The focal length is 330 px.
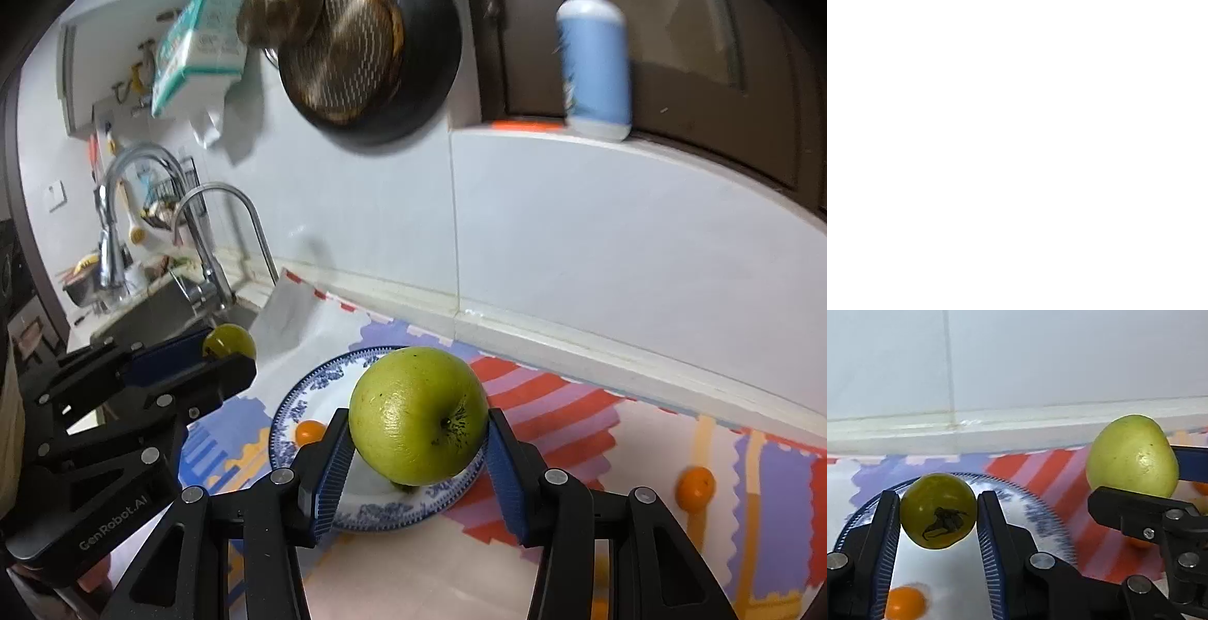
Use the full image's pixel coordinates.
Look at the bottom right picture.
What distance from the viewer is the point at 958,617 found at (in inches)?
9.55

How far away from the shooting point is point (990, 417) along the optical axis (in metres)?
0.375

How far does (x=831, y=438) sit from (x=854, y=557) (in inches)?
12.46

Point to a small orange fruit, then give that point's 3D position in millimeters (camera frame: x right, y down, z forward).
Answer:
(906, 604), at (-78, 109, 222)

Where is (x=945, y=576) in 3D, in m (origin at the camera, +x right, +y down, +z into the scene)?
(-0.058, 0.099, 0.270)

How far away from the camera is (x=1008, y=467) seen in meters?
0.378

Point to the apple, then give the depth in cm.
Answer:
(1133, 463), 13.8 cm

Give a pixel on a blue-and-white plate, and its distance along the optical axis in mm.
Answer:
(1040, 524), 314 mm

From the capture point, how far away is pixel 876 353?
0.968 feet

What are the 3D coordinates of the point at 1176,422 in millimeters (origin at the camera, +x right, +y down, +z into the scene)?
(232, -51, 426)

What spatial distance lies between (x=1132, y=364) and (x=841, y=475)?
36.8 cm

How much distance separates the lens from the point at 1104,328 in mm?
329

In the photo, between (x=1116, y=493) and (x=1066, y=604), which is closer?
(x=1066, y=604)

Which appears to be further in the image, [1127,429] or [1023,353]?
[1023,353]

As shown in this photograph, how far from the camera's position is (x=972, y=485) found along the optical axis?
0.345 m

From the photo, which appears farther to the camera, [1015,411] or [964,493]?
[1015,411]

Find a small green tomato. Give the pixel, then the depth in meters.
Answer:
(938, 518), 0.106 meters

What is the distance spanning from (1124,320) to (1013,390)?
152mm

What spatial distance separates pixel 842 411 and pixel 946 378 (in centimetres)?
12.8

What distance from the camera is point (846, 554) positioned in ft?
0.244

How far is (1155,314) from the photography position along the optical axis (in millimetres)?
328
